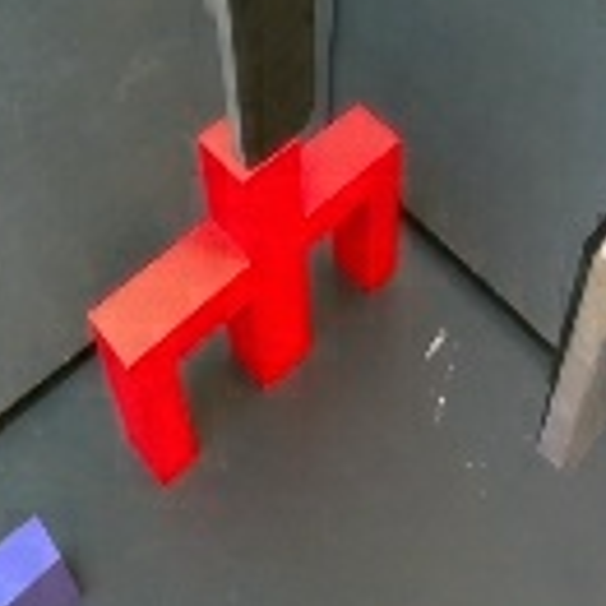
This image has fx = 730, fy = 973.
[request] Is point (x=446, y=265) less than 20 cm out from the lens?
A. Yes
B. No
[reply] B. No
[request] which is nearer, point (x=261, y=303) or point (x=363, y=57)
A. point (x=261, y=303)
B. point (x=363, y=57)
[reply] A. point (x=261, y=303)
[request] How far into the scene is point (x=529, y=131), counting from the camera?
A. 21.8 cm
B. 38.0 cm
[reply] B. 38.0 cm
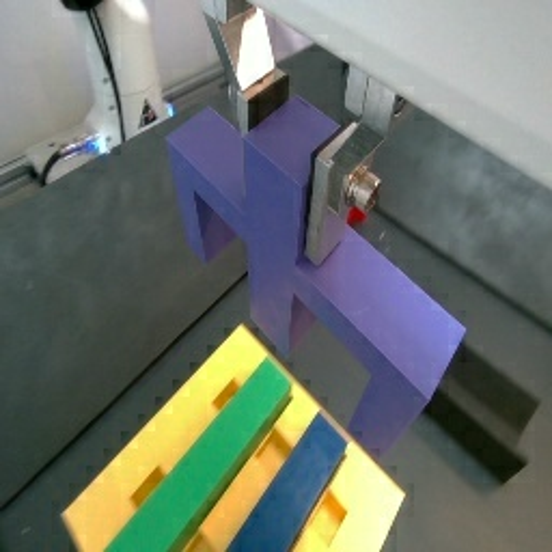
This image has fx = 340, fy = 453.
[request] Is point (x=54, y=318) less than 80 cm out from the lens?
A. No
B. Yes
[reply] B. Yes
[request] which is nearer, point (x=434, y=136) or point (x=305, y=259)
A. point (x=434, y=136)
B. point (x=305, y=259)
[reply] B. point (x=305, y=259)
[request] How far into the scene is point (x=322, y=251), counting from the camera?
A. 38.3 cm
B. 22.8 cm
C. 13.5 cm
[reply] C. 13.5 cm
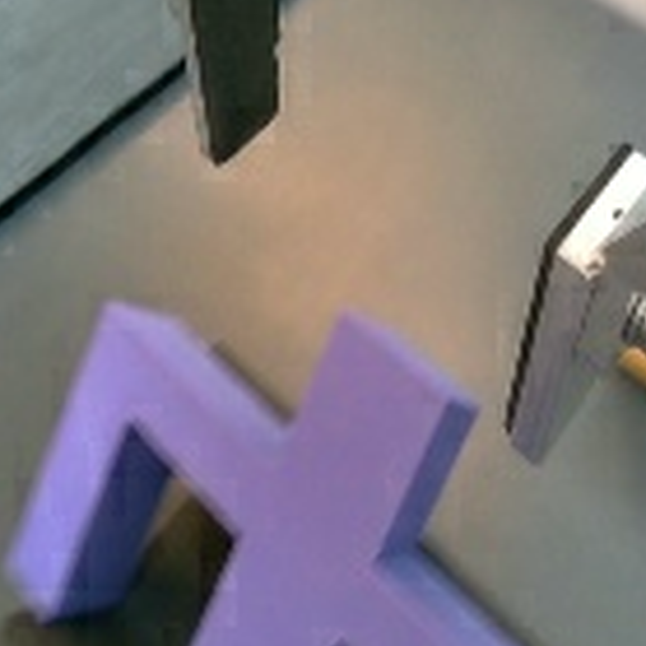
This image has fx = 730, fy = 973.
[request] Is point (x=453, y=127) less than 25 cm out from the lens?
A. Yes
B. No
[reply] B. No
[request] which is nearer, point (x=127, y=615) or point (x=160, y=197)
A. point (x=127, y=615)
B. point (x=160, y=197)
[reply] A. point (x=127, y=615)
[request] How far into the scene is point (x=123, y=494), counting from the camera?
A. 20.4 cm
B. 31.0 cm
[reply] A. 20.4 cm
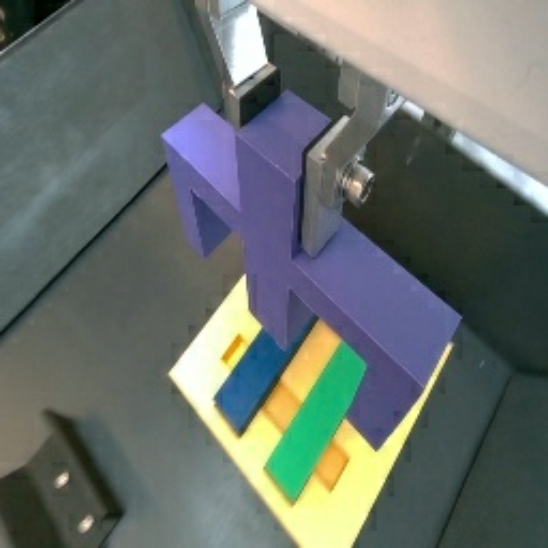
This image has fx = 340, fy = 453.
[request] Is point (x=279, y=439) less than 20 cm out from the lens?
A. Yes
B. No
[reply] B. No
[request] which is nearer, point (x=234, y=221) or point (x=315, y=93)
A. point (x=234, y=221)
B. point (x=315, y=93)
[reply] A. point (x=234, y=221)
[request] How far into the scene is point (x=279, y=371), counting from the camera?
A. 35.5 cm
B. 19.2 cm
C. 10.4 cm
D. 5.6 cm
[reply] A. 35.5 cm
